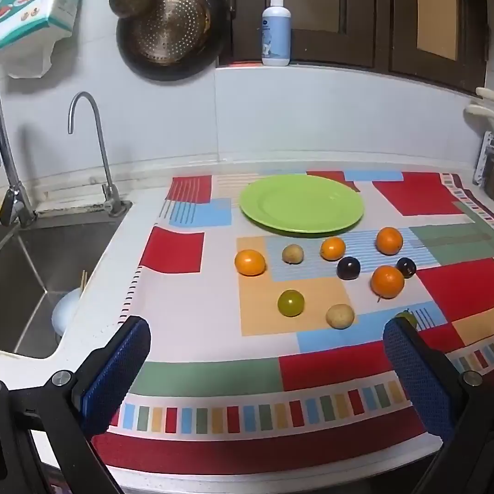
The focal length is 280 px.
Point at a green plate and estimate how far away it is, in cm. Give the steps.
Location: (284, 202)
Opposite edges: (239, 203), (362, 203)
Size in the image = 362 − 239 = 123 px
Real size ≈ 21.7 cm
Depth = focal length × real size / size in the image = 280 × 21.7 / 123 = 49.4 cm
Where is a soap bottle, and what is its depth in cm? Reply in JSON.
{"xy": [276, 17], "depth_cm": 43.2}
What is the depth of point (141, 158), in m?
0.569
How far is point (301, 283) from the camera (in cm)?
34.3
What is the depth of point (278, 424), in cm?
19.7
